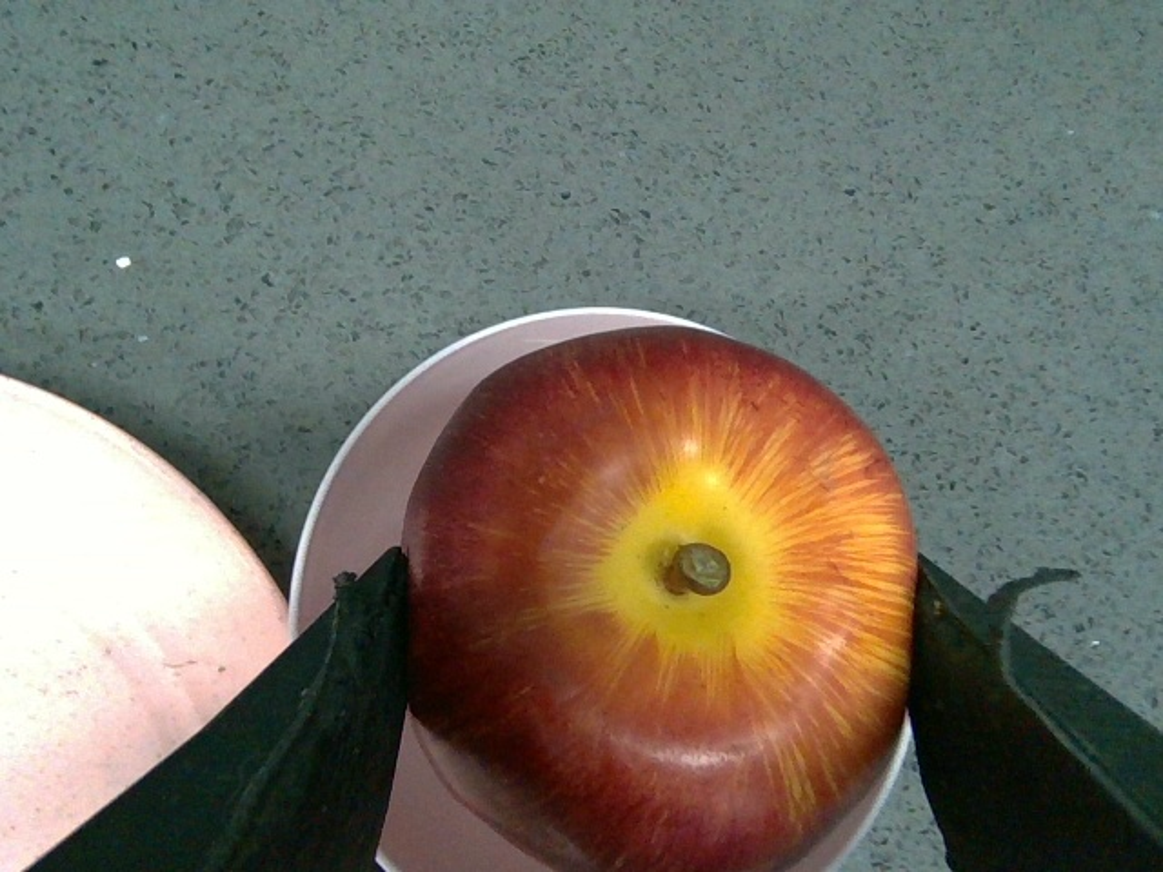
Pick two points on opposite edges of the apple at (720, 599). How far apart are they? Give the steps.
Actual span ≈ 6.1 cm
Endpoints: (411, 599), (913, 599)
Span in the image = 913 - 411 = 502 px
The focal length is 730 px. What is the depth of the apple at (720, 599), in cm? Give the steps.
Depth = focal length × actual span / span in the image = 730 × 6.1 / 502 = 8.9 cm
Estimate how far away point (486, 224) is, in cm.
21.2
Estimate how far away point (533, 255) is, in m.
0.21
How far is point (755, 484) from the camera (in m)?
0.09
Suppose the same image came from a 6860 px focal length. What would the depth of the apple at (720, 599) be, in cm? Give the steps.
Depth = focal length × actual span / span in the image = 6860 × 6.1 / 502 = 83.4 cm
